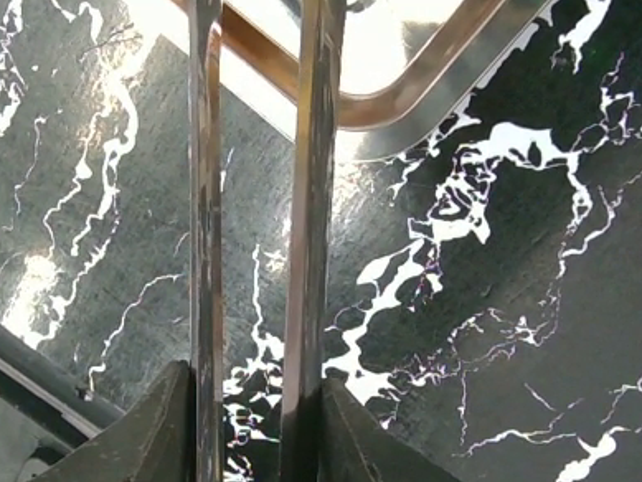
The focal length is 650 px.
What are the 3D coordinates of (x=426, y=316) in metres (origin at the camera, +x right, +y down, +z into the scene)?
(0.040, 0.029, 0.253)

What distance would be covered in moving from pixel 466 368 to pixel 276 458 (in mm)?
101

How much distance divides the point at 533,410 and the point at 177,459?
0.647 ft

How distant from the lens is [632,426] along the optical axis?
249 mm

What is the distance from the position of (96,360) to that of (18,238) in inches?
2.66

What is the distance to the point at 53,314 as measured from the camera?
296mm

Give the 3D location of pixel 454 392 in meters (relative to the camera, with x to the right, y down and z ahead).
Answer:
(0.054, 0.061, 0.262)

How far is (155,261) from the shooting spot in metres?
0.27

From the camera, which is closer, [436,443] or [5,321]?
[436,443]

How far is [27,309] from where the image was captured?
0.30m

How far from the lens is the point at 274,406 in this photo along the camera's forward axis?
28.6 cm

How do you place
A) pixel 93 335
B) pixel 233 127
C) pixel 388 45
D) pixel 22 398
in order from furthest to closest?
pixel 22 398, pixel 93 335, pixel 233 127, pixel 388 45

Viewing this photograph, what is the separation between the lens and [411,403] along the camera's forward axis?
0.27m

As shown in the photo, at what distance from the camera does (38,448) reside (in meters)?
0.33

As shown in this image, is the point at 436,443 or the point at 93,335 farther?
the point at 93,335

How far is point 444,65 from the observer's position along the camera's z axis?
0.694ft

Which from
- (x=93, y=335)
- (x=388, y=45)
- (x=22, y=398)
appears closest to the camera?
(x=388, y=45)

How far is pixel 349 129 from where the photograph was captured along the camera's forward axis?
223 millimetres

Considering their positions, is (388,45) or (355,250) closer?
(388,45)

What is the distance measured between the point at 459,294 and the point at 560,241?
4.0cm

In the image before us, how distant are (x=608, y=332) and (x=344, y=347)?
98 mm

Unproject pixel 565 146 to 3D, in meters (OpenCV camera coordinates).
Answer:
(0.079, -0.030, 0.220)

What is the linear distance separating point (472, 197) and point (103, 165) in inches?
5.73
